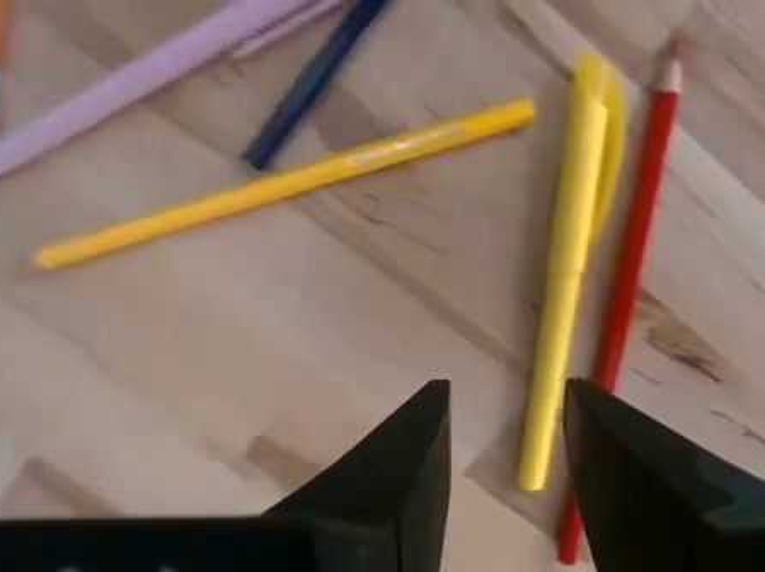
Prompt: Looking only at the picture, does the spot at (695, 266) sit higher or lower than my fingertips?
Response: Higher.

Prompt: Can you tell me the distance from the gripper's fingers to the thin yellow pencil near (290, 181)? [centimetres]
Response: 10.2

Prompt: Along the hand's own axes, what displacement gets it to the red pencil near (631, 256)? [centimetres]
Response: right by 4.3; up by 0.9; forward by 7.4

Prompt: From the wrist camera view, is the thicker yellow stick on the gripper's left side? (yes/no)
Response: No.

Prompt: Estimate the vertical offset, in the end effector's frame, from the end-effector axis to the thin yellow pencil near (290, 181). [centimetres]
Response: up by 3.3

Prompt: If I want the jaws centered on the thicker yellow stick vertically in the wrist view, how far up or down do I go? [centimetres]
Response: up by 0.7

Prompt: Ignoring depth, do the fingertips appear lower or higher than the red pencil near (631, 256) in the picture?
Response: Lower.

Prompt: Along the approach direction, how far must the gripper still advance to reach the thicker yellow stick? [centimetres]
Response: 6.6

